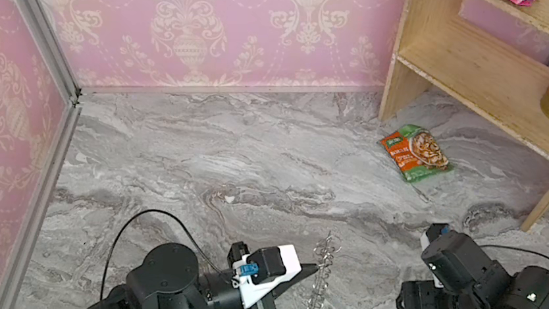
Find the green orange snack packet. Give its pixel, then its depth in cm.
(413, 151), 110.3 cm
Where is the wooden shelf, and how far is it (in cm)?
(540, 49), 117.5 cm
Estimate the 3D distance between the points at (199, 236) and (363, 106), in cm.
51.6
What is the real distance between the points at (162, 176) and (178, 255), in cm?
58.6
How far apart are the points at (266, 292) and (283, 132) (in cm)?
64.4
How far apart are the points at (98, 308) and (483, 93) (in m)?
0.761
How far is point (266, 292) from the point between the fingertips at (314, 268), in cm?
11.0
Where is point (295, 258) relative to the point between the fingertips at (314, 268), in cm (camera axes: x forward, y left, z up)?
-10.1, 2.8, 3.8
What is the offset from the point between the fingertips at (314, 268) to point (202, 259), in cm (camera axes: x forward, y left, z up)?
-12.0, 12.4, 4.2
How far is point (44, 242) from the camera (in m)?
0.973
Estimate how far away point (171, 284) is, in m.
0.481
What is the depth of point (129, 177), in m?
1.072
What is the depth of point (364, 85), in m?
1.270
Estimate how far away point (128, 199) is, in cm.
103.5
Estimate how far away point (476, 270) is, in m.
0.588
